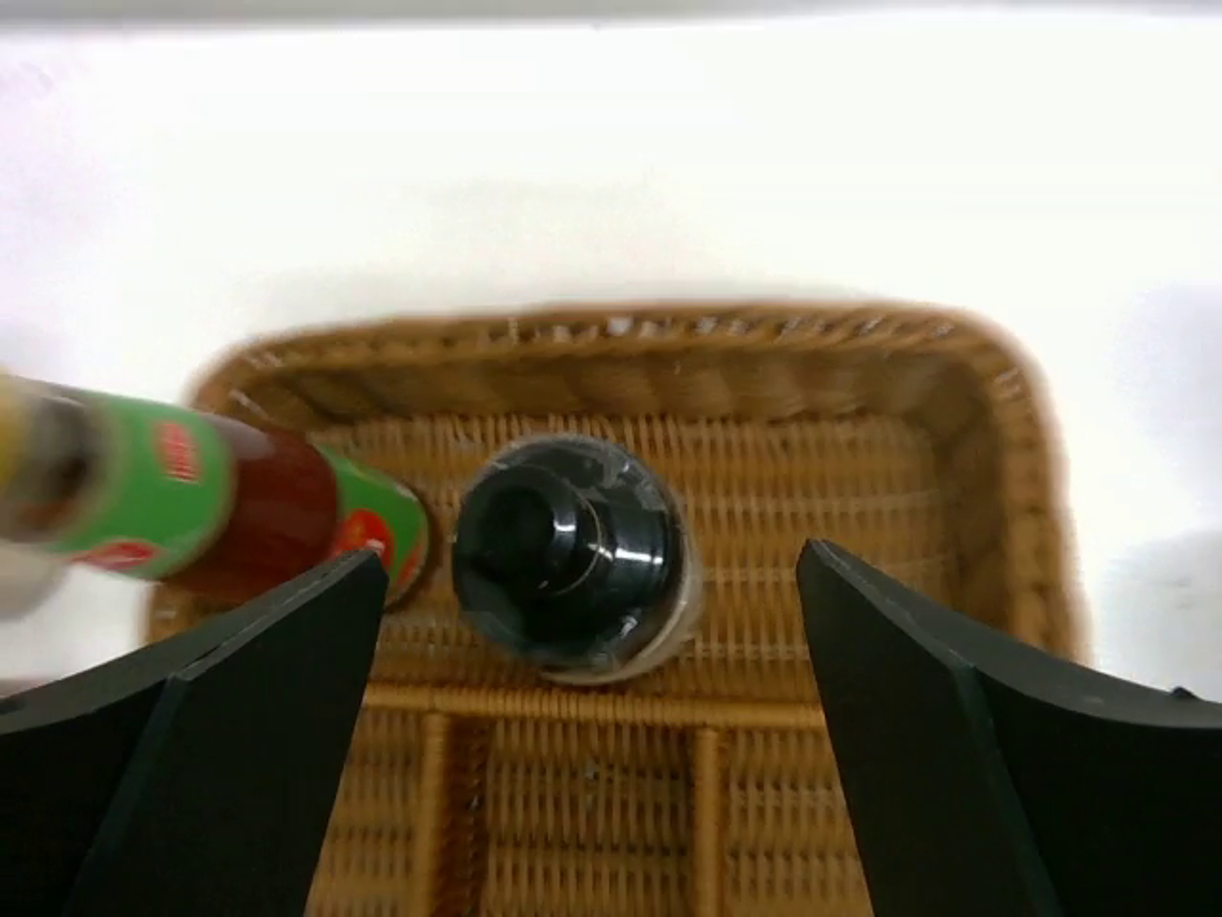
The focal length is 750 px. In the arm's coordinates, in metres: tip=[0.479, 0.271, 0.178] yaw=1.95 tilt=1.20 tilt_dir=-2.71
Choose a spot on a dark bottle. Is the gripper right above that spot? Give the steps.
Dark bottle: at (575, 554)
Where the gripper would land: (605, 579)
Error right in the picture ≈ -0.006 m
Error up in the picture ≈ 0.004 m
Picture right, in the arm's axes = (cos(yaw), sin(yaw)) = (cos(1.95), sin(1.95)) = (-0.370, 0.929)
Picture up, in the arm's axes = (-sin(yaw), cos(yaw)) = (-0.929, -0.370)
Move = error right * picture right + error up * picture up = -0.006 * (-0.370, 0.929) + 0.004 * (-0.929, -0.370) = (-0.001, -0.007) m
Goal = tip + move = (0.479, 0.271) + (-0.001, -0.007) = (0.478, 0.264) m
Length of the move = sqrt((-0.001)^2 + (-0.007)^2) = 0.007 m
Lined up (within 0.02 m)? 0.007 < 0.02, so yes
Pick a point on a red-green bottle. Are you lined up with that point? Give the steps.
Red-green bottle: at (210, 505)
Where the gripper would land: (605, 579)
Error right in the picture ≈ -0.090 m
Error up in the picture ≈ 0.018 m
Picture right, in the arm's axes = (cos(yaw), sin(yaw)) = (cos(1.95), sin(1.95)) = (-0.370, 0.929)
Picture up, in the arm's axes = (-sin(yaw), cos(yaw)) = (-0.929, -0.370)
Move = error right * picture right + error up * picture up = -0.090 * (-0.370, 0.929) + 0.018 * (-0.929, -0.370) = (0.017, -0.090) m
Goal = tip + move = (0.479, 0.271) + (0.017, -0.090) = (0.496, 0.181) m
Length of the move = sqrt(0.017^2 + (-0.090)^2) = 0.092 m
Lined up (within 0.02 m)? 0.092 >= 0.02, so no
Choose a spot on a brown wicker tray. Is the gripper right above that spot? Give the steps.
Brown wicker tray: at (863, 425)
Where the gripper would land: (605, 579)
Error right in the picture ≈ 0.081 m
Error up in the picture ≈ 0.073 m
Picture right, in the arm's axes = (cos(yaw), sin(yaw)) = (cos(1.95), sin(1.95)) = (-0.370, 0.929)
Picture up, in the arm's axes = (-sin(yaw), cos(yaw)) = (-0.929, -0.370)
Move = error right * picture right + error up * picture up = 0.081 * (-0.370, 0.929) + 0.073 * (-0.929, -0.370) = (-0.098, 0.048) m
Goal = tip + move = (0.479, 0.271) + (-0.098, 0.048) = (0.381, 0.319) m
Length of the move = sqrt((-0.098)^2 + 0.048^2) = 0.109 m
Lined up (within 0.02 m)? 0.109 >= 0.02, so no
